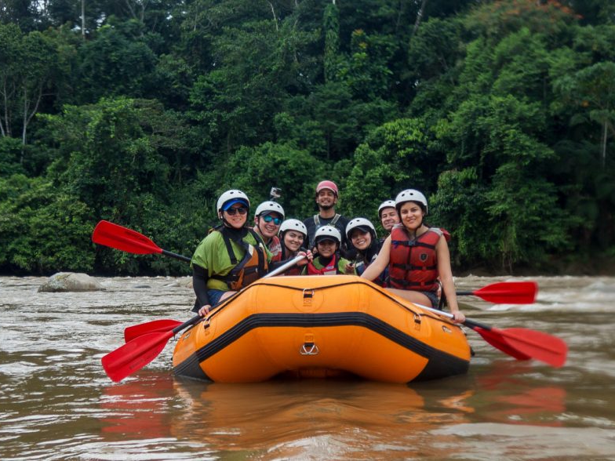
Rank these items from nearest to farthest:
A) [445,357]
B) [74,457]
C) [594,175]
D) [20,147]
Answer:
[74,457], [445,357], [594,175], [20,147]

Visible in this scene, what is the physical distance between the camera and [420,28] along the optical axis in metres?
22.7

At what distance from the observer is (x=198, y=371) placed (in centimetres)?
434

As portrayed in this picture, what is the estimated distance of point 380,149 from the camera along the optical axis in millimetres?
19673

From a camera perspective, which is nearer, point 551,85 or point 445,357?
point 445,357

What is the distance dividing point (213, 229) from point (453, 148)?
14.9 m

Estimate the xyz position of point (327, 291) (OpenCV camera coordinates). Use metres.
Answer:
(0.10, 0.31, 3.78)

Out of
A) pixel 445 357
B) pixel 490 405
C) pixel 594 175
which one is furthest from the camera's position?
pixel 594 175

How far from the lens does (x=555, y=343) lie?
4.64m

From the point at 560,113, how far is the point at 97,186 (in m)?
12.1

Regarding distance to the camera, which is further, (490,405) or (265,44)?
(265,44)

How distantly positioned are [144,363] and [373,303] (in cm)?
166

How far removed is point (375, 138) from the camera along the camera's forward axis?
796 inches

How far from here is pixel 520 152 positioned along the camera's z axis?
1706 centimetres

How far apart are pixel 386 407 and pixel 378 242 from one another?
9.00 feet

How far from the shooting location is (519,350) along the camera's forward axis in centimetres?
476

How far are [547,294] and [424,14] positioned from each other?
15219 millimetres

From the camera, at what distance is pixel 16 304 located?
10.7m

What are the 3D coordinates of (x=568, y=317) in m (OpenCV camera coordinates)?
(2.70, 0.90, 7.70)

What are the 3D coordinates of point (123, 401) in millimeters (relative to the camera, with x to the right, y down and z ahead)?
(-946, 882, 3891)

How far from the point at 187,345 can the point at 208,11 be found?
73.7 ft

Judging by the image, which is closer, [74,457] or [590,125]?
[74,457]

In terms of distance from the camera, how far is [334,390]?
390 cm
